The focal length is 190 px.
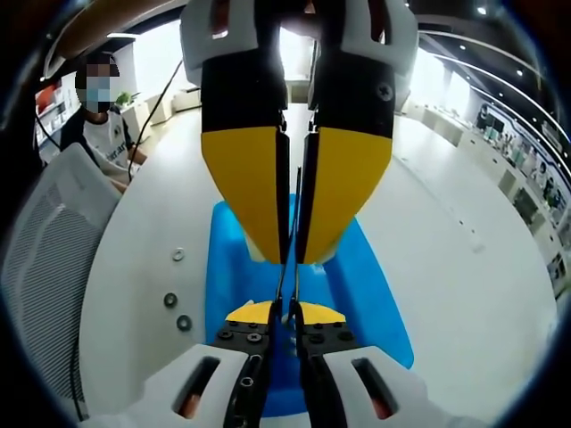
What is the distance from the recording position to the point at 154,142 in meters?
2.23

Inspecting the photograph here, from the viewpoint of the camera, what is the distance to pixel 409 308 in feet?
0.47

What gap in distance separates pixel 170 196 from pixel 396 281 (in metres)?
0.32

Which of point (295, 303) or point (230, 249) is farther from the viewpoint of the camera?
point (230, 249)

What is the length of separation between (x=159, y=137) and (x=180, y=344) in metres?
3.31

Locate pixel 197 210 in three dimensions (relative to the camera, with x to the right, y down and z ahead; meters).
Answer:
(-0.118, -0.009, 0.228)

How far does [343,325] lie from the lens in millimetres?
75

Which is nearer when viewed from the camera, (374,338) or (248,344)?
(248,344)

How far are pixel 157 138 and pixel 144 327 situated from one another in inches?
128.54

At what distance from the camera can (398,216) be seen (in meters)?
0.23

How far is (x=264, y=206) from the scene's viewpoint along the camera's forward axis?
0.178 ft

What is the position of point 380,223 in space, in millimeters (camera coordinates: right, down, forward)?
(121, 7, 224)

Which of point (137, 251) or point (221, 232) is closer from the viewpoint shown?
point (221, 232)

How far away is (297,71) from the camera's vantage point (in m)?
2.61

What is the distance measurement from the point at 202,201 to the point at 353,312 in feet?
0.74

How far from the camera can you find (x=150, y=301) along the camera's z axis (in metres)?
0.14

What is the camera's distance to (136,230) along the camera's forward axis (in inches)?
7.80
